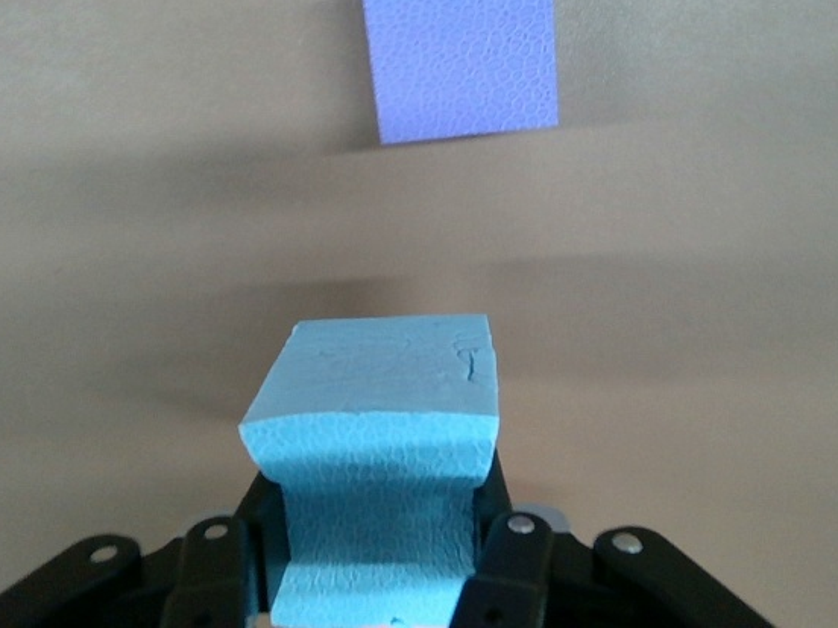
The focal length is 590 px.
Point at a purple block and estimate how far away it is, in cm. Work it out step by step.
Position in the image: (460, 37)
Edges: (368, 48), (555, 27)
Span in pixels = sqrt((555 - 368)^2 + (48 - 27)^2) = 188 px
Physical span ≈ 5.7 cm
Distance from the camera = focal length * physical span / span in pixels = 590 * 5.7 / 188 = 17.9 cm
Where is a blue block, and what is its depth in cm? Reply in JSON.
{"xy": [377, 469], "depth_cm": 13.6}
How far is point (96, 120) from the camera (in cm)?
24.6
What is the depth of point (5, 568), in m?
0.320
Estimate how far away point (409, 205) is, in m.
0.254
